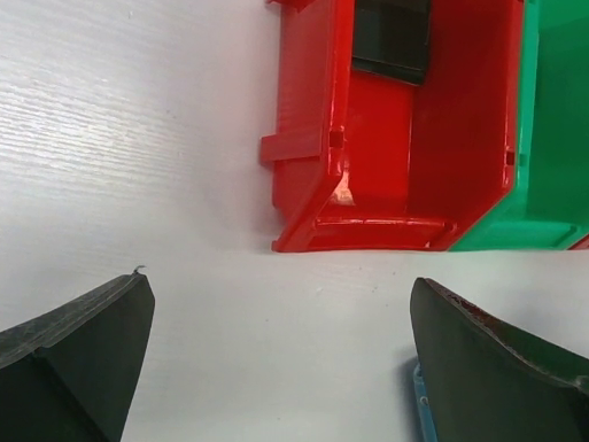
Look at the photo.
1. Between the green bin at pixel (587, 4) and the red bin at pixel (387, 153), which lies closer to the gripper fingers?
red bin
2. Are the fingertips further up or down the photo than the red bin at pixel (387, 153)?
down
